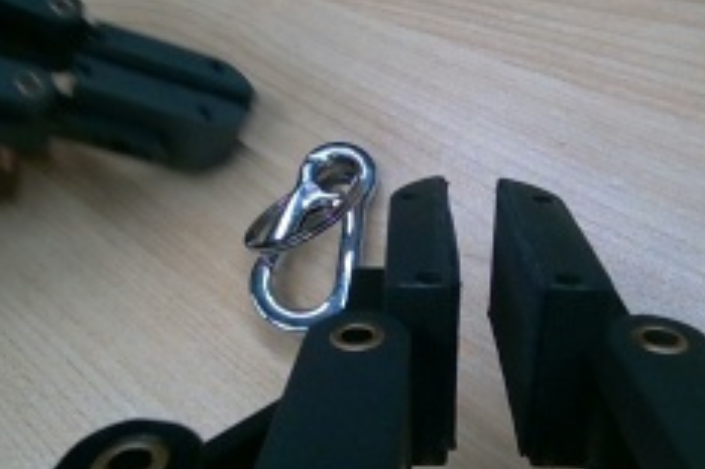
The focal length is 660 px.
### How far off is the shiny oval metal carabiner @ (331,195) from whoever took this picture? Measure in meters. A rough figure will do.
around 0.15 m

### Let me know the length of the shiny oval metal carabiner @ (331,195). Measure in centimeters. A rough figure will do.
around 5 cm

